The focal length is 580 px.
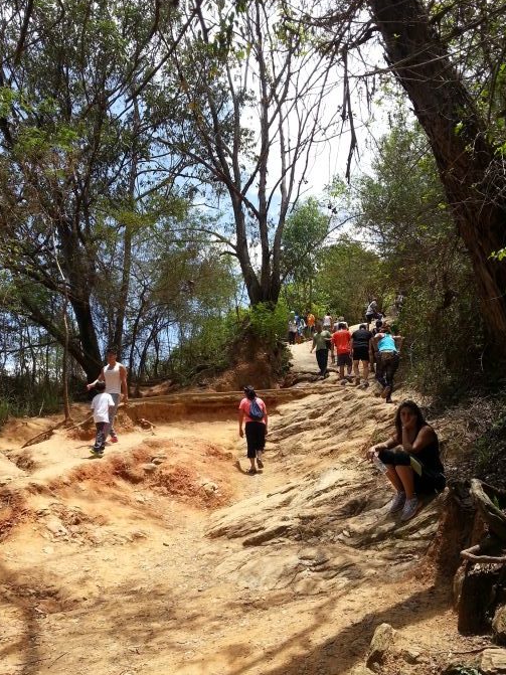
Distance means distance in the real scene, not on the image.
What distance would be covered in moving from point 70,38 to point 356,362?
480 inches

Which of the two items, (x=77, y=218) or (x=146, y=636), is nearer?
(x=146, y=636)

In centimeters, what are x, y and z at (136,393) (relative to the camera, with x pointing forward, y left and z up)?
(1890, 382, -185)

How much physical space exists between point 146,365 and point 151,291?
400 centimetres

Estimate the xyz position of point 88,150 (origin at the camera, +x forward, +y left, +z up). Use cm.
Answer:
(1641, 460, 521)

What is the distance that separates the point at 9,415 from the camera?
46.9 ft

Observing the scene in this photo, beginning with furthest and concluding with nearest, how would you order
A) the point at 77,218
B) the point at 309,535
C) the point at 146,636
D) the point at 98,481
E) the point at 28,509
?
the point at 77,218
the point at 98,481
the point at 28,509
the point at 309,535
the point at 146,636

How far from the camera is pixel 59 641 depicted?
5.01 meters

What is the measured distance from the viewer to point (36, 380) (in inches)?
715

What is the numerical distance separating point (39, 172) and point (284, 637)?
40.4 ft

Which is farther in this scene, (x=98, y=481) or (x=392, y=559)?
(x=98, y=481)

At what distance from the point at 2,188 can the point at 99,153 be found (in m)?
4.41

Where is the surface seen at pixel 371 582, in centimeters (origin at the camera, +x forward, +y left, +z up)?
(464, -97, -201)

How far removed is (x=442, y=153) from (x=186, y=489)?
21.6 feet

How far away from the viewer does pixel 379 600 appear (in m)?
4.25

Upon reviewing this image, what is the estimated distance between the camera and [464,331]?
311 inches

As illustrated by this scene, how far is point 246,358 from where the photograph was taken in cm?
1887

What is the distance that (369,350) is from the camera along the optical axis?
43.5ft

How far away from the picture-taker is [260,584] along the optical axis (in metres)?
5.38

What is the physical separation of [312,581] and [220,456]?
616 cm

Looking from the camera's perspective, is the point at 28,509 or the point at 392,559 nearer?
the point at 392,559

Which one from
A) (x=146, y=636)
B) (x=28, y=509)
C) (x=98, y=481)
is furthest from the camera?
(x=98, y=481)

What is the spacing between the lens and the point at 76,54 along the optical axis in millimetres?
16990
